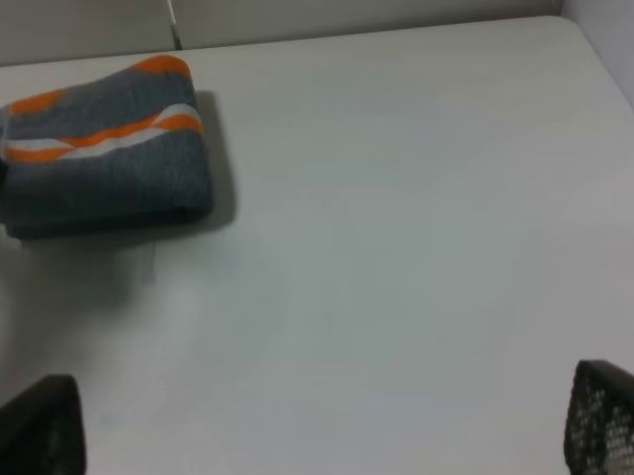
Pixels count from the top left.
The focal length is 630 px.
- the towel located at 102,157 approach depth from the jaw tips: 39.3 cm.
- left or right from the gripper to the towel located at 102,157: Left.
